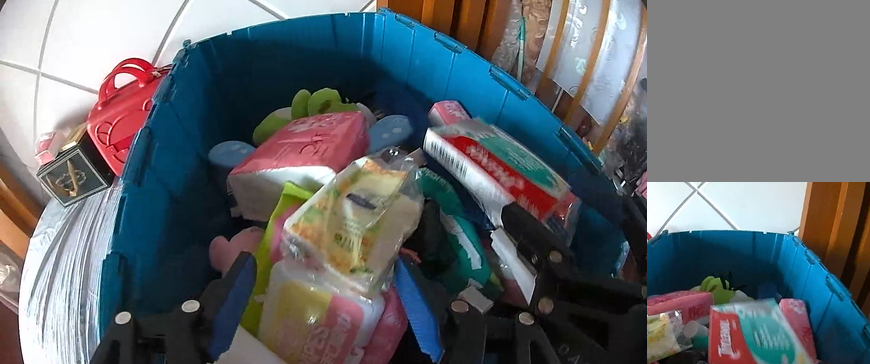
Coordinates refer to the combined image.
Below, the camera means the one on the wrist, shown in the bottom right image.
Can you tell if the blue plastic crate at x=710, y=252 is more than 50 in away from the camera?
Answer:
nope
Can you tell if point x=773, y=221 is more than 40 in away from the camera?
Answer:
nope
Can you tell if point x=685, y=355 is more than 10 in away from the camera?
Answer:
nope
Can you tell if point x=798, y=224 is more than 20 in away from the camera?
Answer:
yep
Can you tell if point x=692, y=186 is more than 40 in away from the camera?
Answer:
nope
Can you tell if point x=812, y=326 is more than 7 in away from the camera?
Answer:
yep
